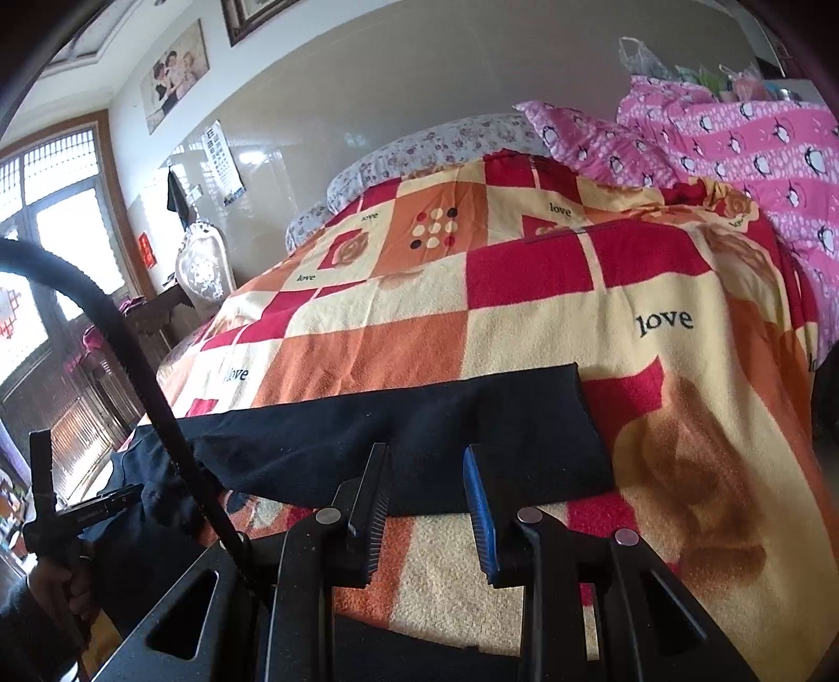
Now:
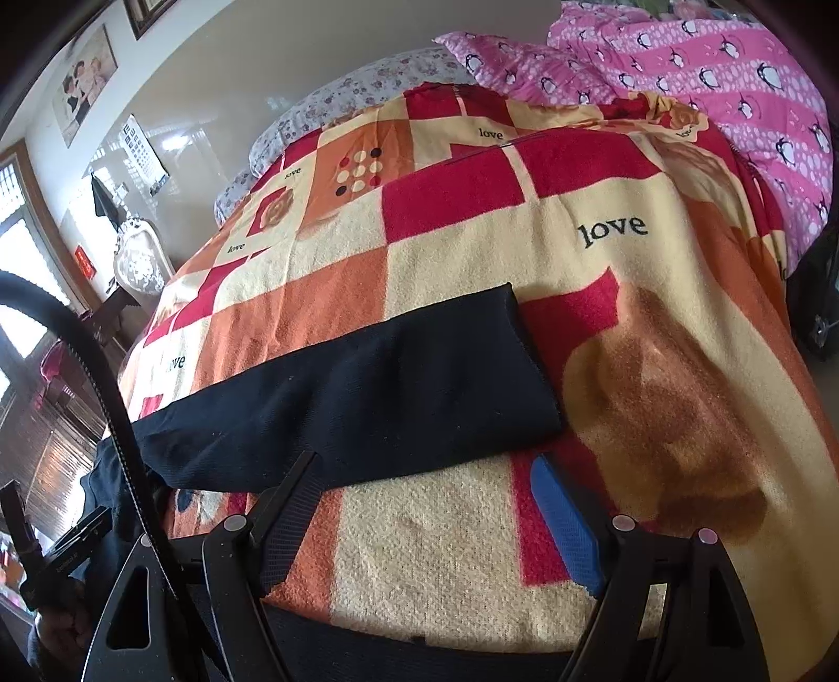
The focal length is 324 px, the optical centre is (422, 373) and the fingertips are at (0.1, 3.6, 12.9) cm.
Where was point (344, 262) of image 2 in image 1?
[426, 318]
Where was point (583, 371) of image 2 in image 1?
[631, 444]
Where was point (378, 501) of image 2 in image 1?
[449, 531]
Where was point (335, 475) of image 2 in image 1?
[410, 504]
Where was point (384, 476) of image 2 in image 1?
[455, 511]
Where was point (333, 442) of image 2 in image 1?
[412, 476]
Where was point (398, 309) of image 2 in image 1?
[474, 371]
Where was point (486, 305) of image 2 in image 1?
[557, 379]
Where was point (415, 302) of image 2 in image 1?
[490, 368]
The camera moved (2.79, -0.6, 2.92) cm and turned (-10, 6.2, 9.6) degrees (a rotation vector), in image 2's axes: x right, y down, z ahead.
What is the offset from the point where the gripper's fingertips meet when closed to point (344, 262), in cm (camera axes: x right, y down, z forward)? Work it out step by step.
Same point in image 1: (426, 318)
Lens distortion: too large to triangulate
Depth ≈ 28.1 cm
Right of the camera ≈ -7.1 cm
Down from the camera ≈ -10.2 cm
Offset = (right, down, depth) - fingertips = (-7.1, -10.2, 28.1) - (0.1, 3.6, 12.9) = (-7.2, -13.8, 15.2) cm
Is that point where the fingertips would close? no
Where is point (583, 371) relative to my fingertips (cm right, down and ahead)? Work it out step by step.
Same point in image 1: (631, 444)
Lens distortion: too large to triangulate
Depth ≈ 14.2 cm
Right of the camera ≈ 7.8 cm
Down from the camera ≈ -0.1 cm
Offset = (right, down, depth) - fingertips = (7.8, -0.1, 14.2) - (0.1, 3.6, 12.9) = (7.7, -3.7, 1.3) cm
Is that point where the fingertips would close? no
